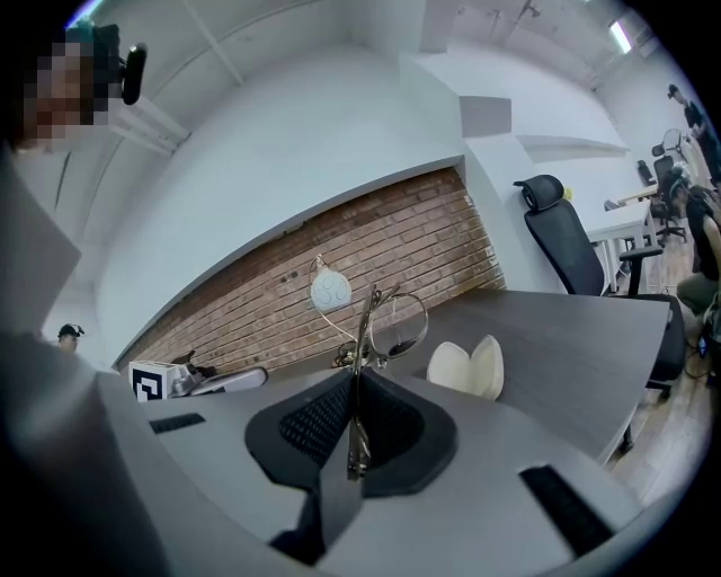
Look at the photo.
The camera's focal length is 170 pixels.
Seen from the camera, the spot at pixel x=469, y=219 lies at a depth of 81 cm.
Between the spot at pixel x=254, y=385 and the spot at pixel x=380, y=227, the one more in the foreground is the spot at pixel x=254, y=385.
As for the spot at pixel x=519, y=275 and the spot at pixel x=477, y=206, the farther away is the spot at pixel x=477, y=206.
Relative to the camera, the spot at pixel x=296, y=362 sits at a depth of 87 cm.
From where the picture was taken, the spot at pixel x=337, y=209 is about 86 cm away.
